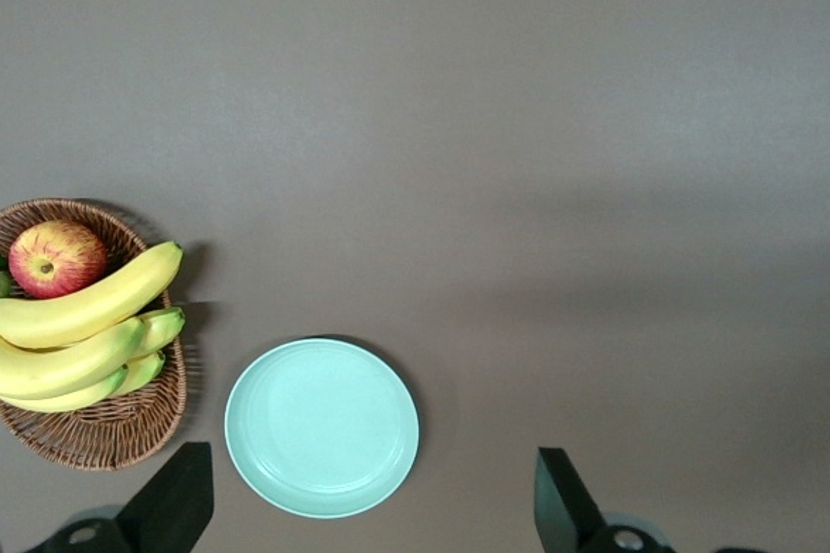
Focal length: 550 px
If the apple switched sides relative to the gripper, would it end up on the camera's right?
yes
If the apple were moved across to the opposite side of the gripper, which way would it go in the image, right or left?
right
